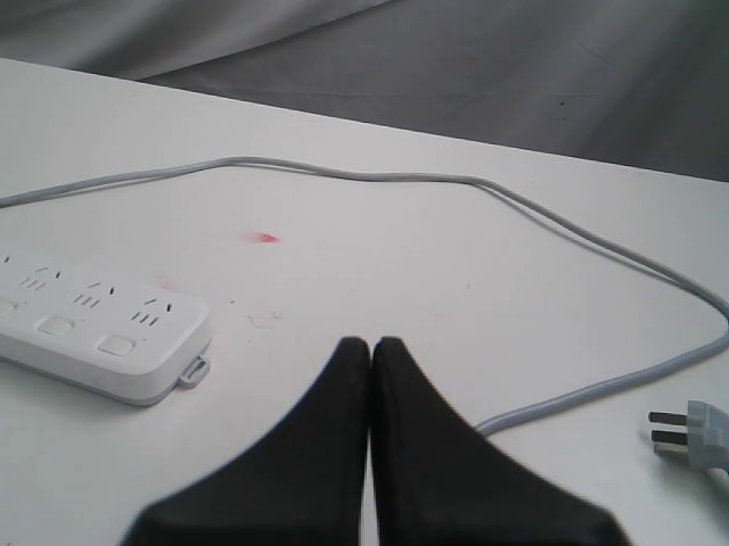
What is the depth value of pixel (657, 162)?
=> 44 inches
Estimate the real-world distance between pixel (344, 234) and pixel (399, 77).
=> 29 inches
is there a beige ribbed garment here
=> nope
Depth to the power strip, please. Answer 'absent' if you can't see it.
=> 13 inches
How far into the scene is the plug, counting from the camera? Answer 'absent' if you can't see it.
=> 12 inches
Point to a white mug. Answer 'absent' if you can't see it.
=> absent
